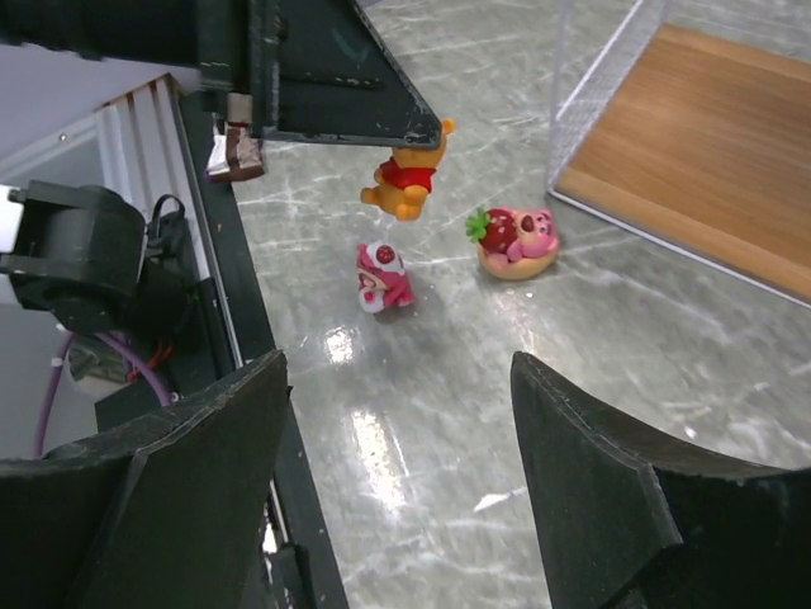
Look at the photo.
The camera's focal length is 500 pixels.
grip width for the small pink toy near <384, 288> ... 0.03 metres.
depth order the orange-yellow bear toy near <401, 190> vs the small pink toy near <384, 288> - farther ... The small pink toy.
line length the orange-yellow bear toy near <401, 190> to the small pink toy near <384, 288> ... 0.15 metres.
